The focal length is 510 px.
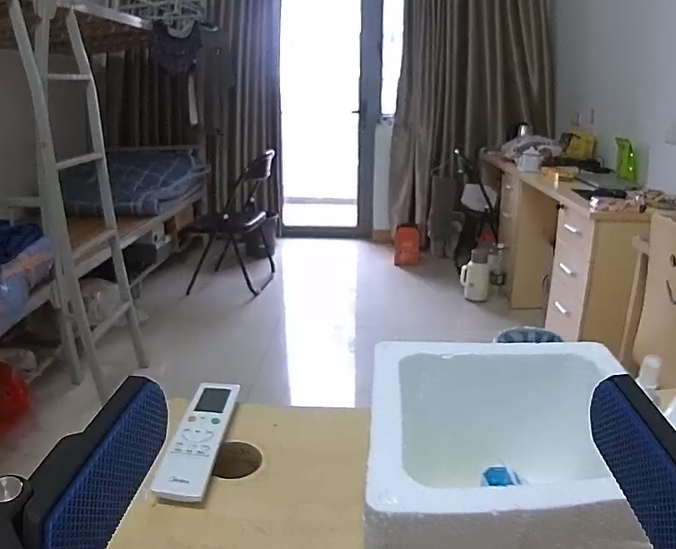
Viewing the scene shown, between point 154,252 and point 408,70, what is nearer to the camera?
point 154,252

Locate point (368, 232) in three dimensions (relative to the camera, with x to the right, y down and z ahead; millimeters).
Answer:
(231, -311, 3843)

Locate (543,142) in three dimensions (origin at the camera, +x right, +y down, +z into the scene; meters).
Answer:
(1.189, -0.760, 2.752)

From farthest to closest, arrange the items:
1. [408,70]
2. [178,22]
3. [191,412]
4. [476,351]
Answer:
[408,70]
[178,22]
[191,412]
[476,351]

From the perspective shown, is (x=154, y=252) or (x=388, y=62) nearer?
(x=154, y=252)

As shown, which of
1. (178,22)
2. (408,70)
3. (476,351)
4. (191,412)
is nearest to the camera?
(476,351)

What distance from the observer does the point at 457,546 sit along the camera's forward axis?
217mm

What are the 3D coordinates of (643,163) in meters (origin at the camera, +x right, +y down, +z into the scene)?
(1.445, -0.505, 2.086)

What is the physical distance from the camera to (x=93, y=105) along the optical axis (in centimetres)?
171.3

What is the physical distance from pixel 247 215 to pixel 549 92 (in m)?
2.241

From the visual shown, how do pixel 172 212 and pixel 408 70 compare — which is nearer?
pixel 172 212

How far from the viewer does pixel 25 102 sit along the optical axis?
260.6 cm

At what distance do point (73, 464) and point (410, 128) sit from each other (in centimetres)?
354.5

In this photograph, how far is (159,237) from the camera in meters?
3.001

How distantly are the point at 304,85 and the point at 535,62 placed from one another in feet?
5.503

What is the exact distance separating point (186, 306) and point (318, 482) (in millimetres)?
2292

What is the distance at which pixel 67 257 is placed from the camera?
1.525 metres

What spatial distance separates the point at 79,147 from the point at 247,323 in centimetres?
199.9

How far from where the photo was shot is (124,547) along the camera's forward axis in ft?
1.154

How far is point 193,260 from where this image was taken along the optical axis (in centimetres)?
330.6

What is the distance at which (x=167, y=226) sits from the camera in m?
3.114

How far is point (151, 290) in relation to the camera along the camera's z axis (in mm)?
2812

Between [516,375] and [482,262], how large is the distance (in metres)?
2.439
